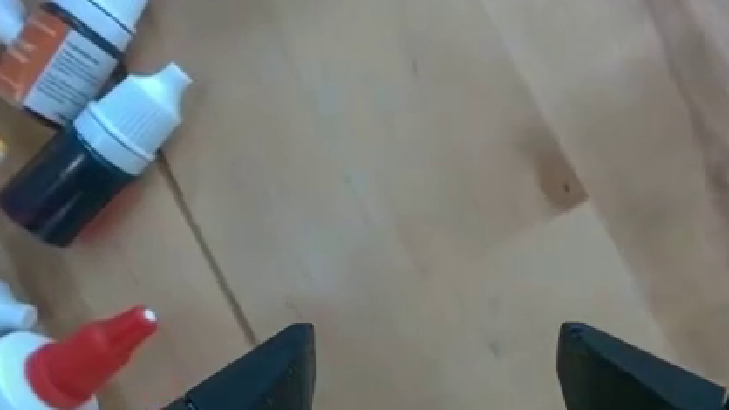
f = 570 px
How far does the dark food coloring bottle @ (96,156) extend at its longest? I'd say 0.048 metres.
